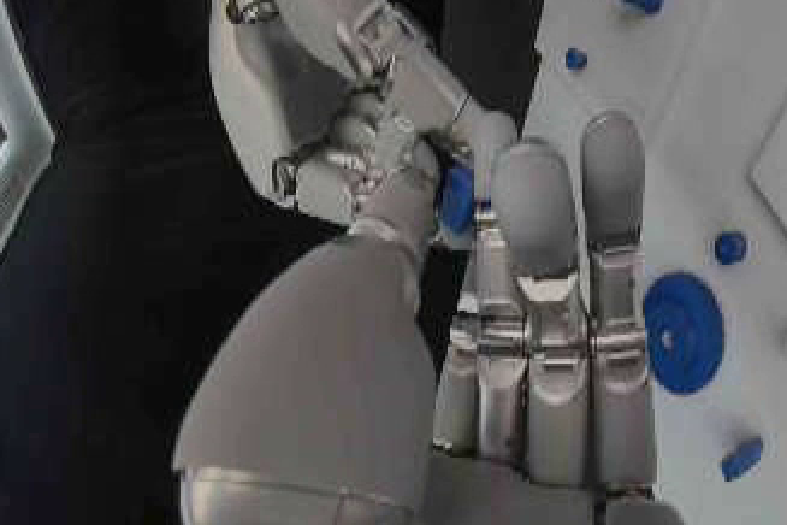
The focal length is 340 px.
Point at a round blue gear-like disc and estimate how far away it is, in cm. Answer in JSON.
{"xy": [682, 333], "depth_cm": 15.7}
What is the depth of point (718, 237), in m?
0.131
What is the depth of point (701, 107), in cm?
13.5
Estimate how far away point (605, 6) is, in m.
0.182
